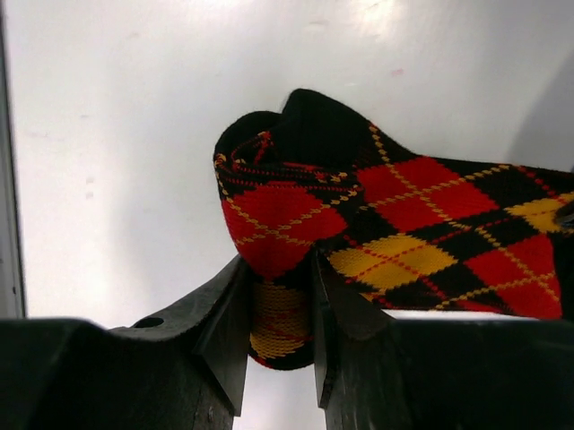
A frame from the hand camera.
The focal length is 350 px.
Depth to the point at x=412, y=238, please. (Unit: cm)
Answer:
Close to 15.9 cm.
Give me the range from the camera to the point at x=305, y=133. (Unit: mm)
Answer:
Depth: 143 mm.
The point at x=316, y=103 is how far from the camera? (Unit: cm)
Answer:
Depth: 14.6 cm.
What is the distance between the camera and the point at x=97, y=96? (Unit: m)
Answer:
Its depth is about 0.147 m.
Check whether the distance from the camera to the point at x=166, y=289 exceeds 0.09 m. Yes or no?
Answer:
Yes
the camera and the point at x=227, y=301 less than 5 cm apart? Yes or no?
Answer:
No
